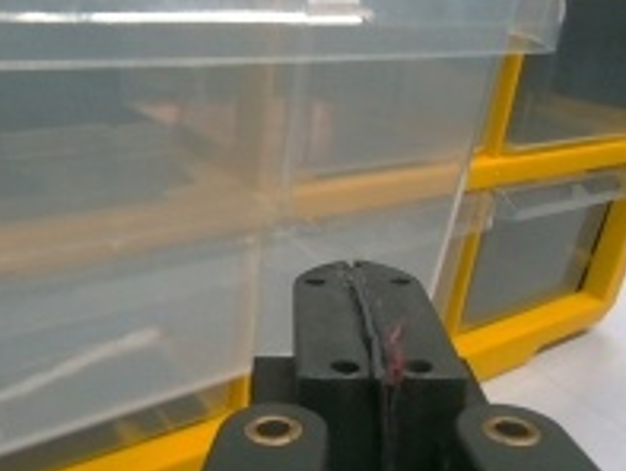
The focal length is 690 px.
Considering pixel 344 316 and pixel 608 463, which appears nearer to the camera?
pixel 344 316

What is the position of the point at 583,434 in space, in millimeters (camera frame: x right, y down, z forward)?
(129, 95, 327)

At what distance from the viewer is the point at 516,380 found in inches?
14.32

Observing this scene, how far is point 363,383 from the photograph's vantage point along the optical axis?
8.5cm

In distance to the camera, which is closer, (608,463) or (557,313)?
(608,463)

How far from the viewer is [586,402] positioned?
0.352 metres

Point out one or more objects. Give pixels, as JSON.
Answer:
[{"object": "protruding drawer", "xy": [135, 195]}]

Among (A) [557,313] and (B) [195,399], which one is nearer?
(B) [195,399]

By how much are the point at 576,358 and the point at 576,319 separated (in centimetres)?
2.2

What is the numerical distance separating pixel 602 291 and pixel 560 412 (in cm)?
9.5

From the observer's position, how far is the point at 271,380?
0.313 ft

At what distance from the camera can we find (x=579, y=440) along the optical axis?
0.323m

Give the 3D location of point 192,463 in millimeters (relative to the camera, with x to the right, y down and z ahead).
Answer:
(-45, 84, 248)

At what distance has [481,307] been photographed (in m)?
0.352

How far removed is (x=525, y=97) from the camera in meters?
0.298

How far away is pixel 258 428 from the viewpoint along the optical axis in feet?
0.248

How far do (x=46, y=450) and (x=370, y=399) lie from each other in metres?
0.177

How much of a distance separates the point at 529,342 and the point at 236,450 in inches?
12.76
